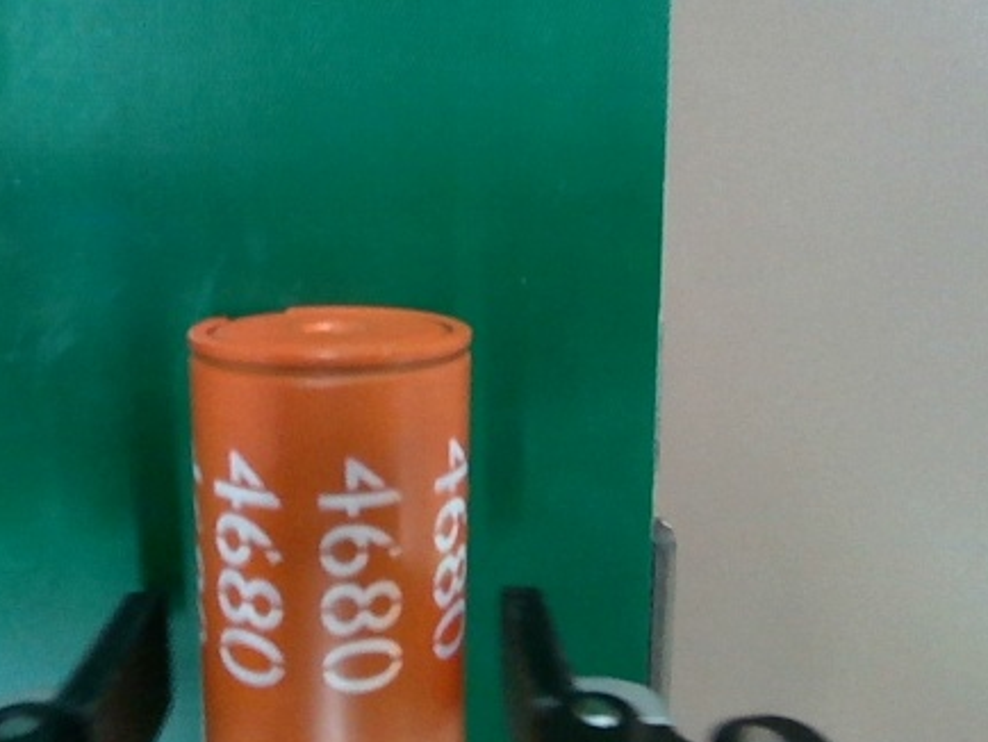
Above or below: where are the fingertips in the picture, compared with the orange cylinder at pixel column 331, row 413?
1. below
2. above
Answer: 1.
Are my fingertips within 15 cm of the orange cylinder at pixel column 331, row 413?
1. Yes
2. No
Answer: 1.
